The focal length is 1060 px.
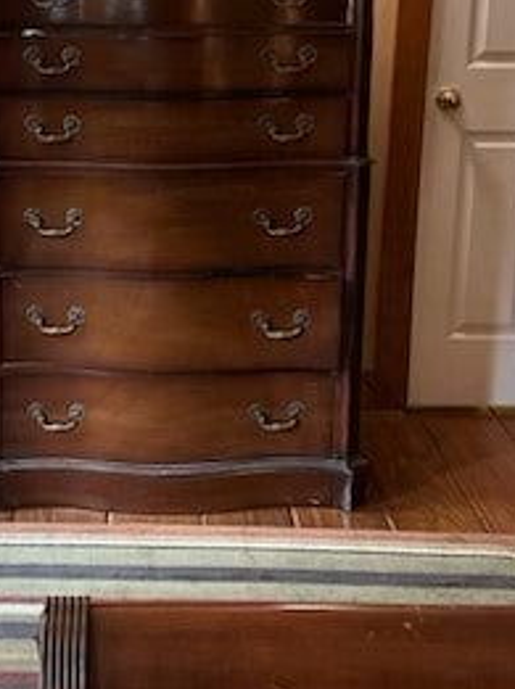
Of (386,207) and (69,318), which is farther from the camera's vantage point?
(386,207)

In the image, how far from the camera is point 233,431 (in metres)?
2.58

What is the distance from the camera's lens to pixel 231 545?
2.50 m

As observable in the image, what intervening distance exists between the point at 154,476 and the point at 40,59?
101 centimetres

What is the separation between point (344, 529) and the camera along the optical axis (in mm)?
2603

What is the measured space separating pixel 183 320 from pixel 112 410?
0.92ft

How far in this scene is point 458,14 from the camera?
2840 mm

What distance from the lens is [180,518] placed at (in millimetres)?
2600

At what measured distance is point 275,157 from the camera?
7.75 feet

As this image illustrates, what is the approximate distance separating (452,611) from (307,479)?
67.6 inches

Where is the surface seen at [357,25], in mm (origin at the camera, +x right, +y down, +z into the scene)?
(221, -701, 2290)

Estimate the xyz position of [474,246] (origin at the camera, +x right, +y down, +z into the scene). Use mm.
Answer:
(611, -285, 3084)

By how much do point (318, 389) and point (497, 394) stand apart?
875mm

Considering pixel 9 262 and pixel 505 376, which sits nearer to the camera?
pixel 9 262

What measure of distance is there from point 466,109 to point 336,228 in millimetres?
735

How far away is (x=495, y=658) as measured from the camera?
0.90m

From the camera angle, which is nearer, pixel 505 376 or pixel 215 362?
pixel 215 362

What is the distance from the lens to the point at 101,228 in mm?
2361

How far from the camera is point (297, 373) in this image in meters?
2.56

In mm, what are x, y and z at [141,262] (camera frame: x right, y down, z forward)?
(-264, -187, 2392)

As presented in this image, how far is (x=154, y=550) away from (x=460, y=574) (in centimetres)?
67
